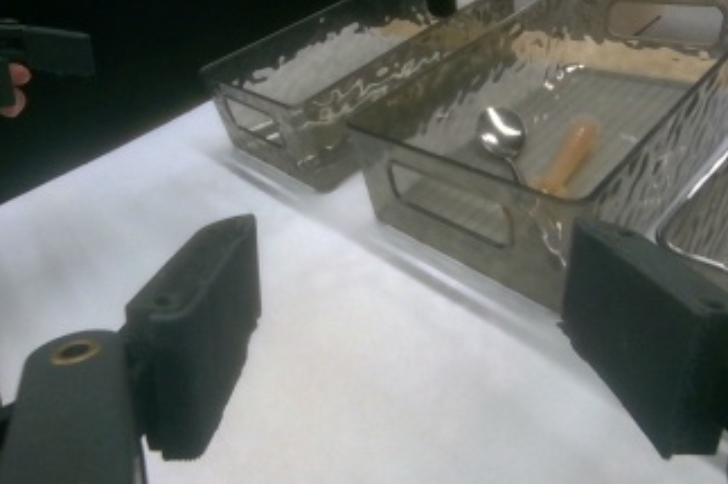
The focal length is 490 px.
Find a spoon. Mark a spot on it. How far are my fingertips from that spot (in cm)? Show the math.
Where the fingertips would meet: pixel (405, 242), depth: about 11.2 cm
Spoon: pixel (501, 129), depth: about 35.5 cm
Ahead = object depth - fingertip depth = 35.5 - 11.2 = 24.3 cm
Right of the fingertips: about 8.9 cm
Down from the fingertips: about -6.8 cm
Total distance = sqrt(ahead^2 + right^2 + down^2) = sqrt(24.3^2 + 8.9^2 + (-6.8)^2) = 26.8 cm
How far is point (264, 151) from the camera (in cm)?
41.6
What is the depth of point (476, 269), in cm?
28.0
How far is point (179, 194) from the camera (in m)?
0.42
